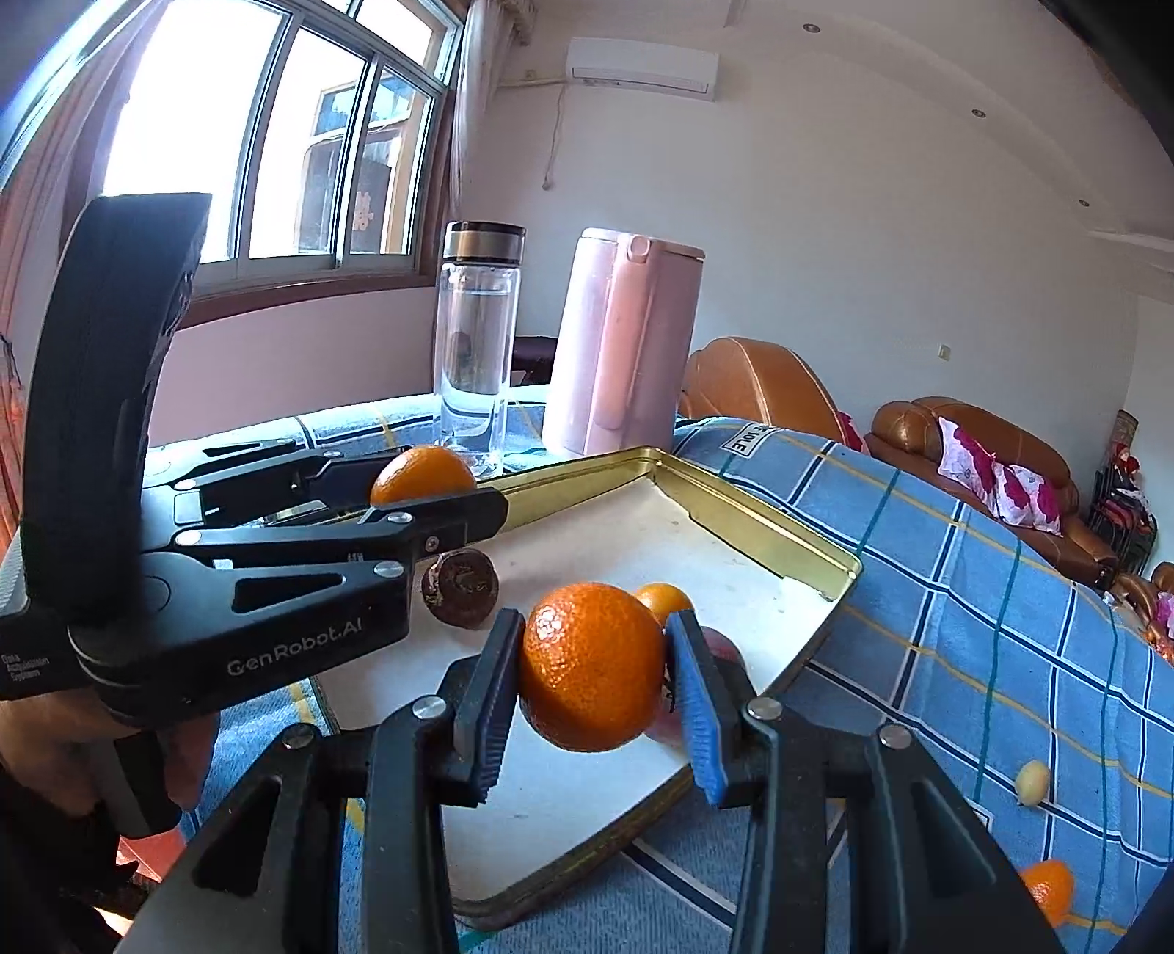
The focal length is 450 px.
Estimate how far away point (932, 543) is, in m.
0.319
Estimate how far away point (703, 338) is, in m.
2.293
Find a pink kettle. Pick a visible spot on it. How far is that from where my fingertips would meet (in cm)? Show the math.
Where the fingertips would meet: pixel (596, 629), depth ≈ 12.9 cm
Pink kettle: pixel (629, 312), depth ≈ 31.0 cm
Ahead = object depth − fingertip depth = 31.0 − 12.9 = 18.1 cm
Right of the fingertips ≈ 2.7 cm
Down from the fingertips ≈ -17.7 cm
Straight-line distance = √(ahead² + right² + down²) = √(18.1² + 2.7² + (-17.7)²) = 25.5 cm
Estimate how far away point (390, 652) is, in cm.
19.6
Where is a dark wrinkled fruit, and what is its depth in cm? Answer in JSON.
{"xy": [458, 588], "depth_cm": 21.3}
